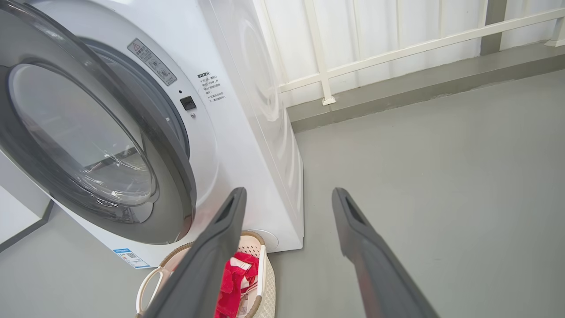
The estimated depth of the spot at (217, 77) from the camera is 34.8 cm.
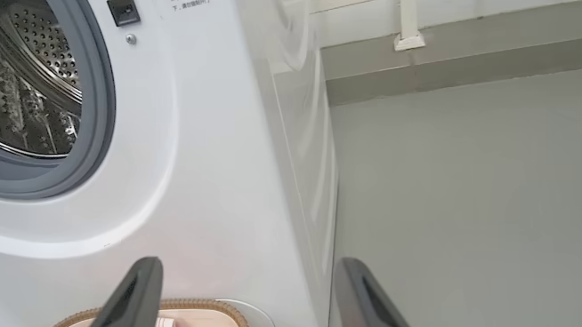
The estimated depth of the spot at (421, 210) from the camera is 78.7 cm.
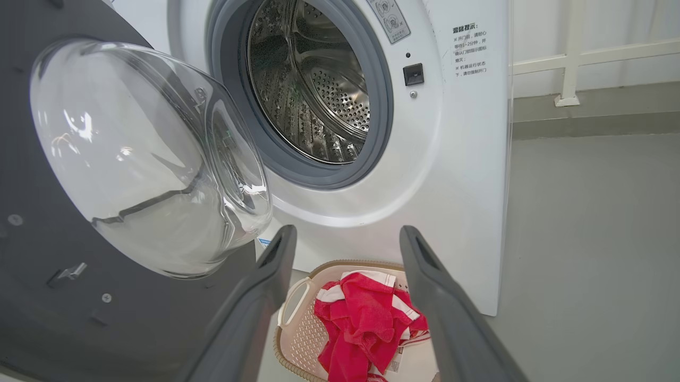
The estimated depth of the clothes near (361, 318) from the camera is 42.5 cm.
